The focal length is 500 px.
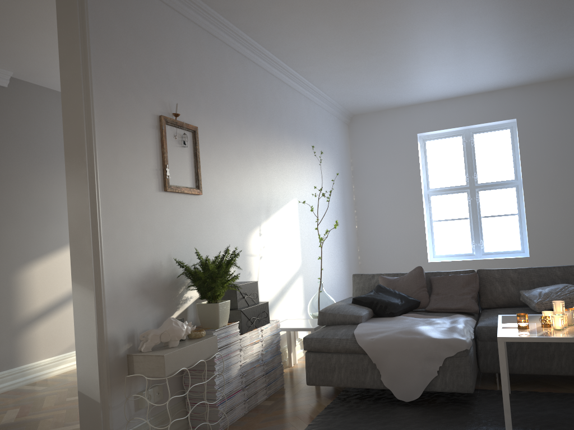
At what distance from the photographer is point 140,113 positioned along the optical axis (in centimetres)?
288

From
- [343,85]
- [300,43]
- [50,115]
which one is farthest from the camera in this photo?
[343,85]

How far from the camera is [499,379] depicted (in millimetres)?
3503

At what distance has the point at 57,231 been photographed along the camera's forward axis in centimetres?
488

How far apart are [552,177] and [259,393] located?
460 centimetres

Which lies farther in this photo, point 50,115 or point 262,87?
point 50,115

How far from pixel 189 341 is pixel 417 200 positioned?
4.60 metres

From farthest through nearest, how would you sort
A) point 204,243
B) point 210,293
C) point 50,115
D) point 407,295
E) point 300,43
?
point 50,115, point 300,43, point 407,295, point 204,243, point 210,293

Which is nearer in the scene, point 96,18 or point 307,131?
point 96,18

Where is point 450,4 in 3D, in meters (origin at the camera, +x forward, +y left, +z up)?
(3.76, -1.24, 1.66)

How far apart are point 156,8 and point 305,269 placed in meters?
2.84

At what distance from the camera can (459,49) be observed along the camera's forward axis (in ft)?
15.5

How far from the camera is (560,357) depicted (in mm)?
3190

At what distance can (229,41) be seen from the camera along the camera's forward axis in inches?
154

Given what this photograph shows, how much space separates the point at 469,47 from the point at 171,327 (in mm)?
3832

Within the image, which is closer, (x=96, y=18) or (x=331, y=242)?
(x=96, y=18)

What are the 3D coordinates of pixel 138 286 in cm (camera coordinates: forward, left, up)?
(275, 82, -35)

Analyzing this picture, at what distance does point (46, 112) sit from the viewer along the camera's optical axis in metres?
4.87

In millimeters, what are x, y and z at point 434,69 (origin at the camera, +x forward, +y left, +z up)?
(5227, -1553, 1618)

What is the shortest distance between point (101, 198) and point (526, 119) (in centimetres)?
538

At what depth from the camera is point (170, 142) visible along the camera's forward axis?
3.13 m

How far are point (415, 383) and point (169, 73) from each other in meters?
2.49

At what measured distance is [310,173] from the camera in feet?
17.8
